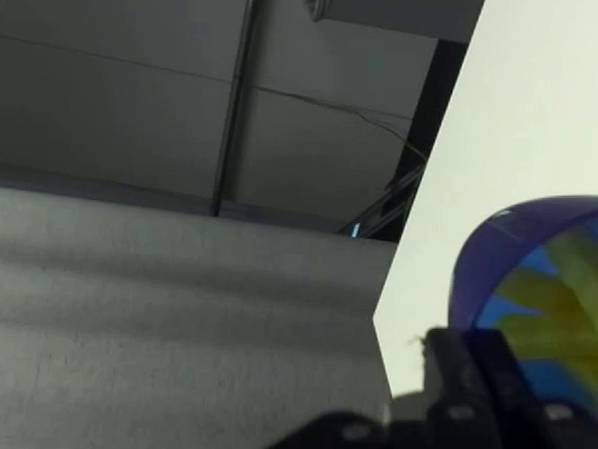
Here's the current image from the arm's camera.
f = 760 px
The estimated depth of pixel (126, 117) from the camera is 3.12 meters.
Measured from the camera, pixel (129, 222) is 1.87 meters away.
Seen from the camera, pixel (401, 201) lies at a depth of 3.46 meters.
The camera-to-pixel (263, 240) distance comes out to 1.97 meters.
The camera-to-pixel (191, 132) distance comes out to 3.19 meters.
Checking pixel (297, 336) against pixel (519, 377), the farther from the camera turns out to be pixel (297, 336).
